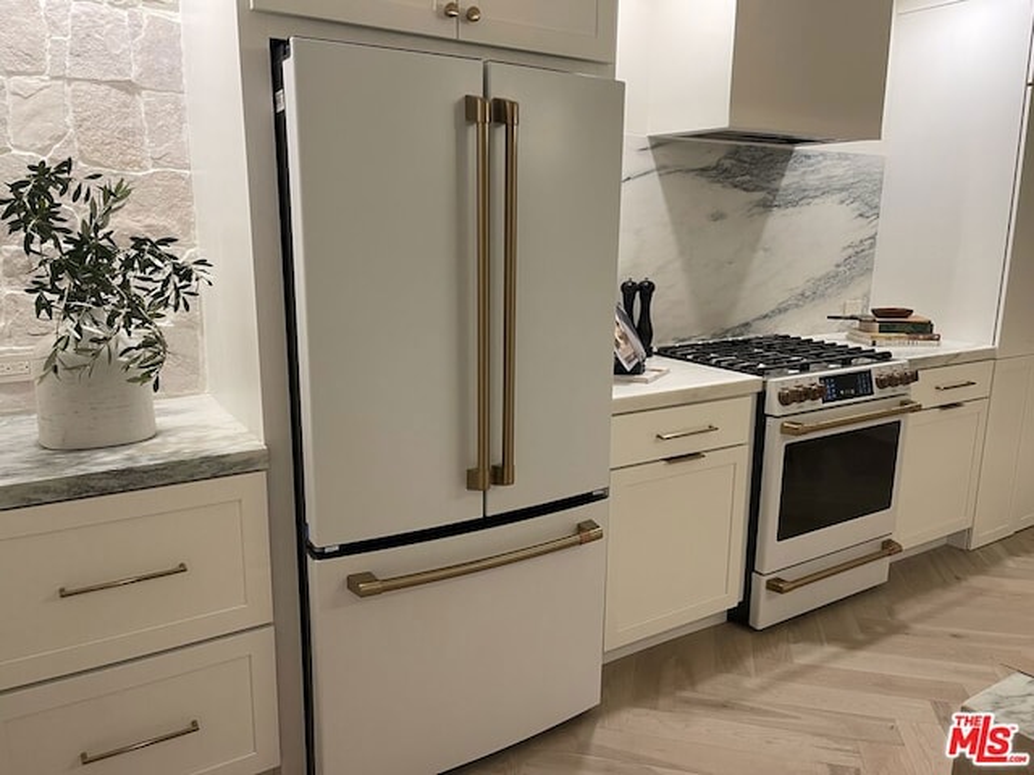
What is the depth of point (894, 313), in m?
3.350
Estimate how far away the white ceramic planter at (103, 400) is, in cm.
166.0
